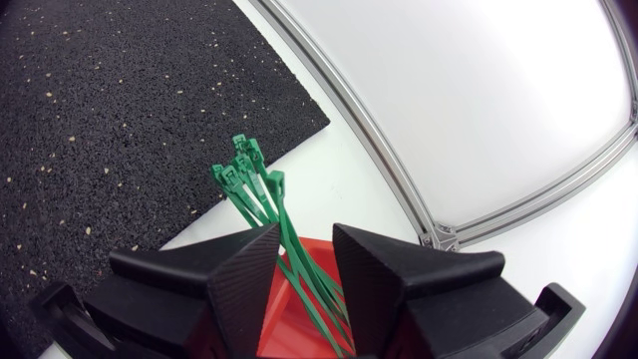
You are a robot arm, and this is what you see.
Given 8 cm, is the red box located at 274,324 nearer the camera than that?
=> No.
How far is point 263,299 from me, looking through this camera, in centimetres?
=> The depth is 7.8 cm.
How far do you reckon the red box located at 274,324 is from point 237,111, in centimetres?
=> Around 20.3 cm.
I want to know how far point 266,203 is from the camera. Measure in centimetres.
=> It's about 12.4 cm away.
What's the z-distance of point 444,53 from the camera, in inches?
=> I'd say 12.6 in.
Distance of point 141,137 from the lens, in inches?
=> 5.7 in, roughly.
